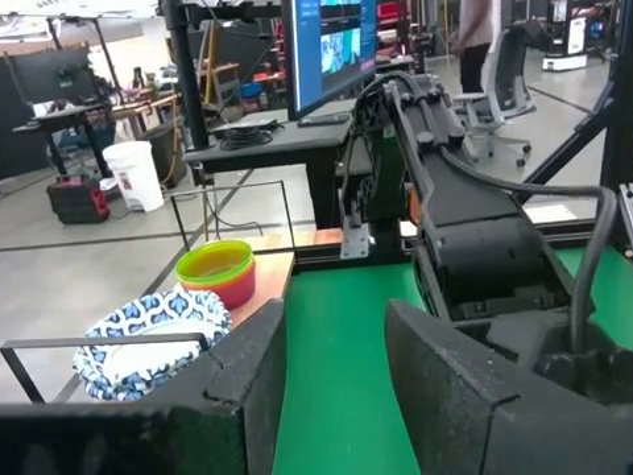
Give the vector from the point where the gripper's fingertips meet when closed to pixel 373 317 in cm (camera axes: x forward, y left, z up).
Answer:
(52.6, -7.8, -9.8)

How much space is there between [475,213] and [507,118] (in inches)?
145.71

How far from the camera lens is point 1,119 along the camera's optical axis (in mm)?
4765

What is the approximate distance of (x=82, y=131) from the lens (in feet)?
14.340

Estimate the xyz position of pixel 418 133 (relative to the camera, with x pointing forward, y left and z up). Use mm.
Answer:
(356, -83, 85)

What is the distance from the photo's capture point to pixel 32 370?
6.751ft

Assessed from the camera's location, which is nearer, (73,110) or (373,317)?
(373,317)

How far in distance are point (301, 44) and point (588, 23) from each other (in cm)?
550.4

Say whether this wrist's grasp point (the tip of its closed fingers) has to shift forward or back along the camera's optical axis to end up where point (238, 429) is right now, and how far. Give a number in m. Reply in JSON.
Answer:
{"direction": "back", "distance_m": 0.053}

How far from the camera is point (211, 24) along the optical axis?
1.207 metres

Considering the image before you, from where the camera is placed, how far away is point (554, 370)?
18.4 centimetres

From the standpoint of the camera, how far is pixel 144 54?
4833 millimetres

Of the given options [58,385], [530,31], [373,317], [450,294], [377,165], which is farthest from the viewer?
[530,31]

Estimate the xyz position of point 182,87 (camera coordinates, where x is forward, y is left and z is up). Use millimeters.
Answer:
(1157, 369, 411)

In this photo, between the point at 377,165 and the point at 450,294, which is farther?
the point at 377,165

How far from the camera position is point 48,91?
3976 mm

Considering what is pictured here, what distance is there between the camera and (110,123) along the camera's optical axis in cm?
440.3

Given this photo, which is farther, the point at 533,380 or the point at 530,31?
the point at 530,31

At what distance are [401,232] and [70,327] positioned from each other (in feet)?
7.515

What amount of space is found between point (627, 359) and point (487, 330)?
6.1 centimetres

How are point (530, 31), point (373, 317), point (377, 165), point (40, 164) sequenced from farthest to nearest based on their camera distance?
point (40, 164) > point (530, 31) > point (373, 317) > point (377, 165)

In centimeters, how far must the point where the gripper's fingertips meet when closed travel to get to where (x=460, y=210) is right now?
20.6

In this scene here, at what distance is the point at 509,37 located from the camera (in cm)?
327.0

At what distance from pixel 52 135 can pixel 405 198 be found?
15.281 feet

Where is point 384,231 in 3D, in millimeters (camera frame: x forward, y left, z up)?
(772, -120, 11)

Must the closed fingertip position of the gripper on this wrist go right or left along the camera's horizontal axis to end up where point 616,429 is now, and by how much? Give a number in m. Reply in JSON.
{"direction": "right", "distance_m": 0.022}

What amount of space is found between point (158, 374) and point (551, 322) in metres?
0.365
